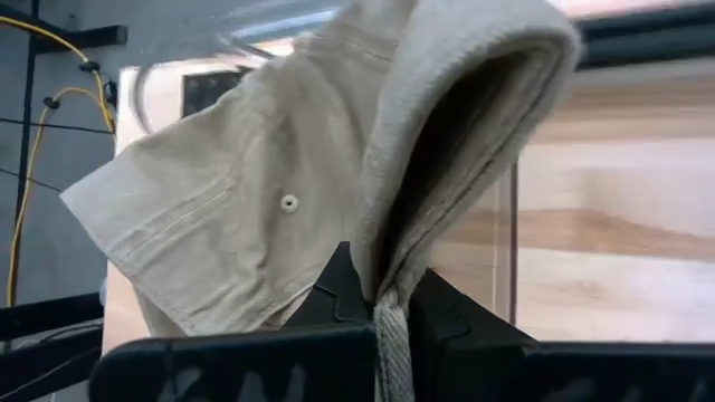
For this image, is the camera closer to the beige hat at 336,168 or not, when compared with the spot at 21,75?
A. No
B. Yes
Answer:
B
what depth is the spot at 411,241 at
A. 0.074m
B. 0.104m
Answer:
A
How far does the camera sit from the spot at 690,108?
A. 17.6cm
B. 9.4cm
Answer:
A
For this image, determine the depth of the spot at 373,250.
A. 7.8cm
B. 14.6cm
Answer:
A
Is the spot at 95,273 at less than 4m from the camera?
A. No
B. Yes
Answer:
B
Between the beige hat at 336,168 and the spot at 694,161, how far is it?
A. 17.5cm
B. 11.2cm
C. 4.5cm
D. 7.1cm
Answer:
A
